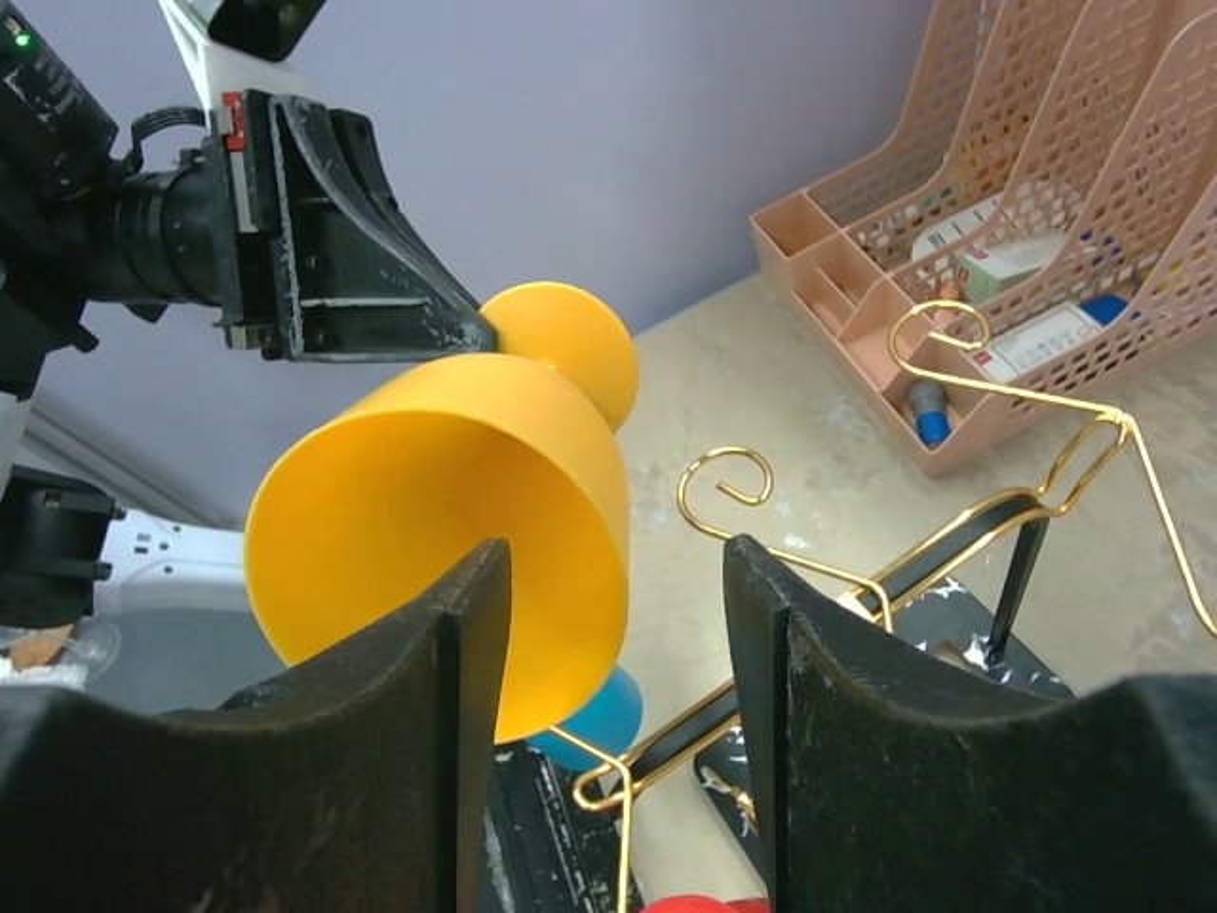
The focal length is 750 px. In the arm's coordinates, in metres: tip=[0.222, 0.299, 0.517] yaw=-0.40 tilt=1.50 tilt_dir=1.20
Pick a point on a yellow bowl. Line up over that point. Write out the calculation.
Yellow bowl: pixel (476, 447)
Spot straight below the gripper: (618, 550)
Error right in the picture ~ -0.025 m
Error up in the picture ~ 0.019 m
Picture right, in the arm's axes = (cos(yaw), sin(yaw)) = (cos(-0.40), sin(-0.40)) = (0.921, -0.389)
Picture up, in the arm's axes = (-sin(yaw), cos(yaw)) = (0.389, 0.921)
Move = error right * picture right + error up * picture up = -0.025 * (0.921, -0.389) + 0.019 * (0.389, 0.921) = (-0.016, 0.027) m
Target = tip + move = (0.222, 0.299) + (-0.016, 0.027) = (0.206, 0.326) m
Length of the move = sqrt((-0.016)**2 + 0.027**2) = 0.031 m
Lined up to begin with (within 0.02 m)? 0.031 >= 0.02, so no
